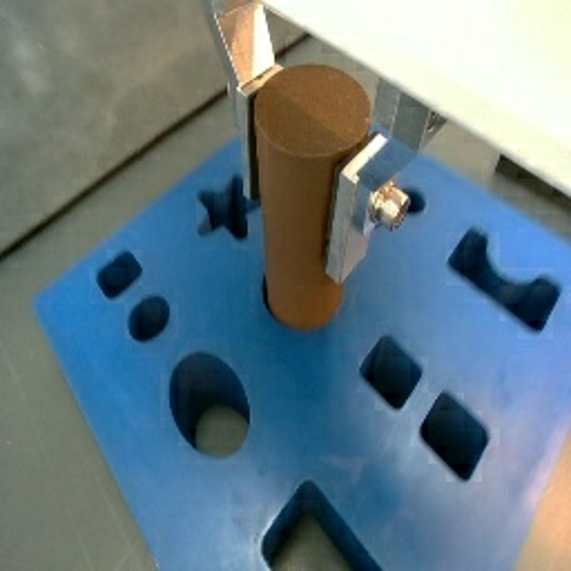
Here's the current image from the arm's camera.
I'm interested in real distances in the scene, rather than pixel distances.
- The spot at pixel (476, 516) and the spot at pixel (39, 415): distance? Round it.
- 10 inches
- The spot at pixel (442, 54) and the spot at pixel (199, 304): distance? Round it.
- 6 inches
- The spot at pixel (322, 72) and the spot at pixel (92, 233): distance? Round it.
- 9 inches
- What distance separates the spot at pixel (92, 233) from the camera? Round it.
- 11 inches
